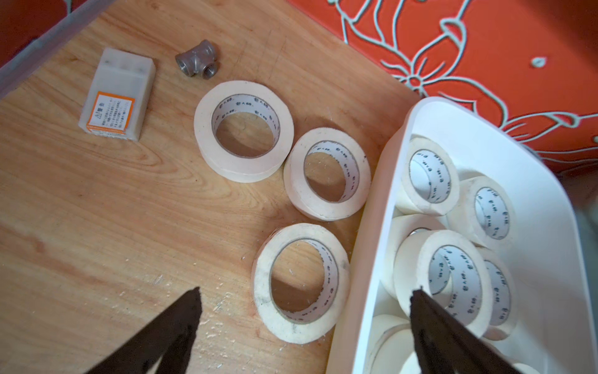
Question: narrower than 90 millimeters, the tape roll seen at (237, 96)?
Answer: No

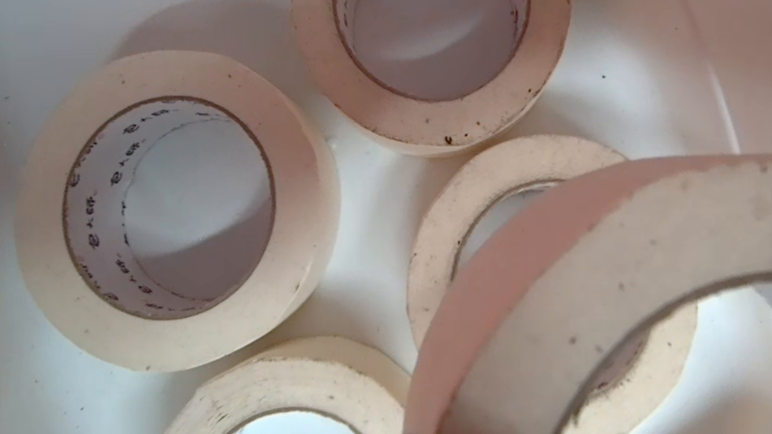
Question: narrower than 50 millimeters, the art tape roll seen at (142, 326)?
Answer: No

